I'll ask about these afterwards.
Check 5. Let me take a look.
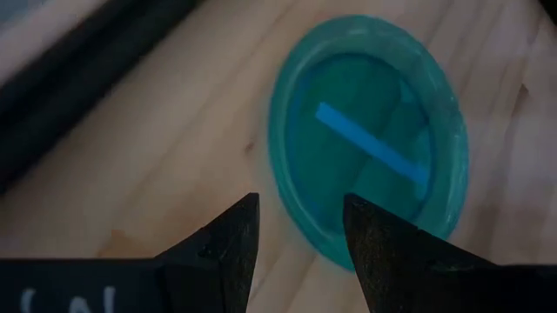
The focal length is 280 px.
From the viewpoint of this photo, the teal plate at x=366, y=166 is 175 mm away.
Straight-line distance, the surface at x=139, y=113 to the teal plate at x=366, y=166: 128 mm.
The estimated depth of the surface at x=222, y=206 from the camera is 133 mm.
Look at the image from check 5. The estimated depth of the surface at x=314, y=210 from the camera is 153 mm.
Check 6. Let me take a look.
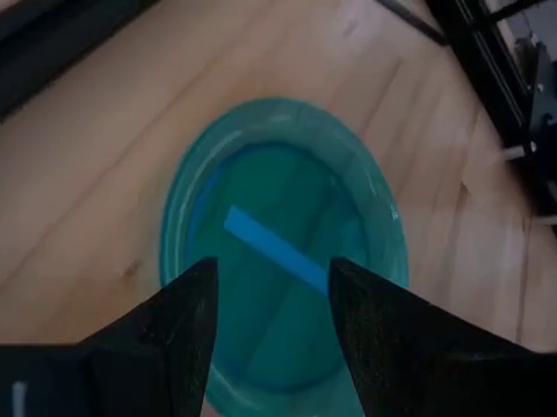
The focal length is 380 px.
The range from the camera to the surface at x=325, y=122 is 201 mm.
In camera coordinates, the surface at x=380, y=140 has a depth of 258 mm.
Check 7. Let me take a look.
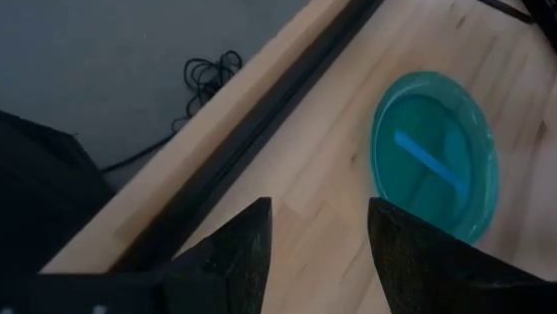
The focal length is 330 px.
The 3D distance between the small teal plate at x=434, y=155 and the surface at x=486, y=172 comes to 64 mm.
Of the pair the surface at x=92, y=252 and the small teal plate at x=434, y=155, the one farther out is the small teal plate at x=434, y=155.
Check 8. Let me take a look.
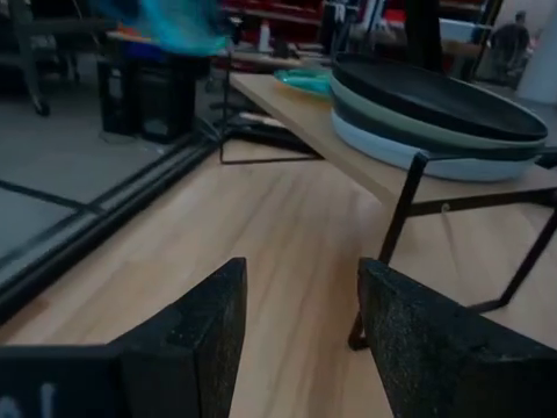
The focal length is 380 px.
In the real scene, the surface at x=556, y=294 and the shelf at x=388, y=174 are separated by 311 mm, point to point.
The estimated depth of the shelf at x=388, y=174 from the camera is 288 mm.
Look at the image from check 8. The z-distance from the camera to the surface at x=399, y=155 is 296 mm.
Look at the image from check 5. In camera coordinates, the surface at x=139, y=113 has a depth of 120 mm.
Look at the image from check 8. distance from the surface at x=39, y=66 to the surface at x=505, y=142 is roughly 3918 mm
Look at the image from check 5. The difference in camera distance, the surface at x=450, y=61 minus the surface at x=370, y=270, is 146 mm.
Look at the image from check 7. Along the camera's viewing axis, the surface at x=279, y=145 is 219 mm out.
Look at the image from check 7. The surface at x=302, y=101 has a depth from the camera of 232 mm.
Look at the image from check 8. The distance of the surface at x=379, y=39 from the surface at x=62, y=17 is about 2605 mm.
